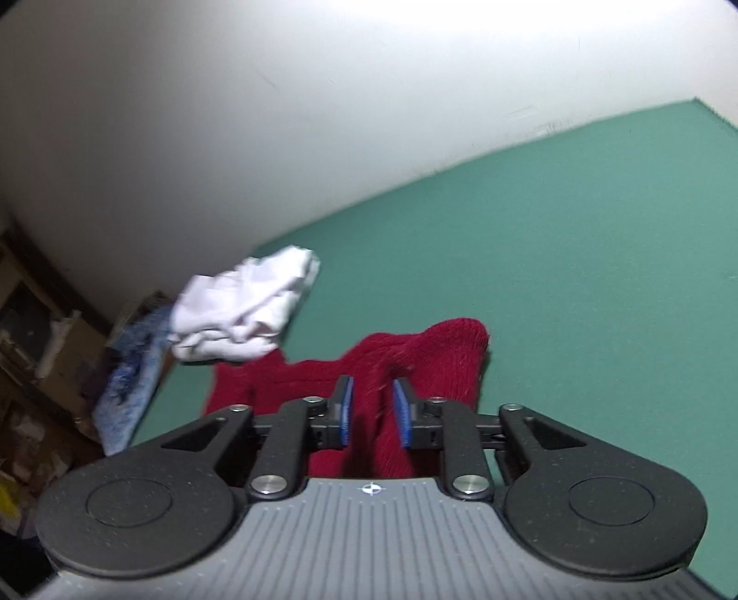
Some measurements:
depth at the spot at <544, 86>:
29.9 cm
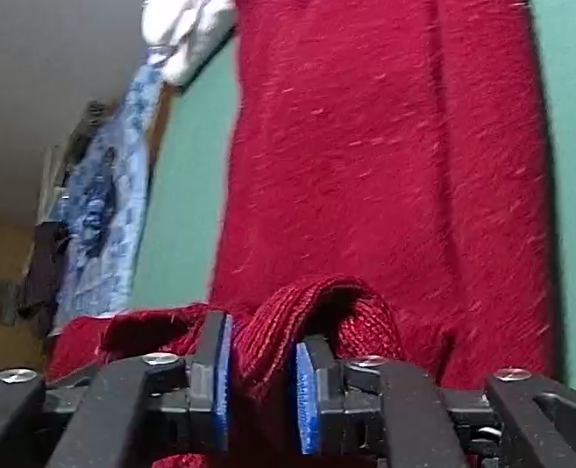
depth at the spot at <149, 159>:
80.4 cm
